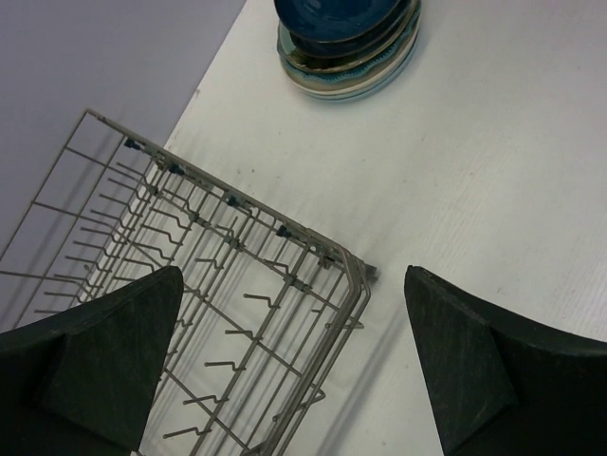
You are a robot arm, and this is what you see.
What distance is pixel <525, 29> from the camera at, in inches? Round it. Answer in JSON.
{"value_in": 18}
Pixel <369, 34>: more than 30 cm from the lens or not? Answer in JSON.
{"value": true}
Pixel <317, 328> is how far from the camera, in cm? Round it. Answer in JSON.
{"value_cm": 46}
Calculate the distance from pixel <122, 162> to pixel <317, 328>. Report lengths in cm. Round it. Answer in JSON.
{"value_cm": 41}
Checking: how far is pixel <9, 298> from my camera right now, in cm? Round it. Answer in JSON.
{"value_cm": 54}
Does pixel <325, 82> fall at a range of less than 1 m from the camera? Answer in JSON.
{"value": true}
